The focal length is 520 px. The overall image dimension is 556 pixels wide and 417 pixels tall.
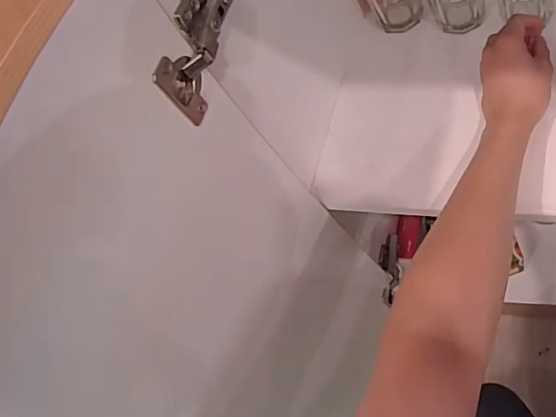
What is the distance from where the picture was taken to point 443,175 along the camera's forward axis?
1.728 ft

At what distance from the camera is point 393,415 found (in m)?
0.308

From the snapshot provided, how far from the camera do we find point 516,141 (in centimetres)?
45.0

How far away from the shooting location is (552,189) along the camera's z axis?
0.472 metres

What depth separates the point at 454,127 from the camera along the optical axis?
543mm

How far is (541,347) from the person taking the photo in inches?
31.99

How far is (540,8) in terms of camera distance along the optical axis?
1.722ft

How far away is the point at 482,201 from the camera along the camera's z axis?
0.415 meters
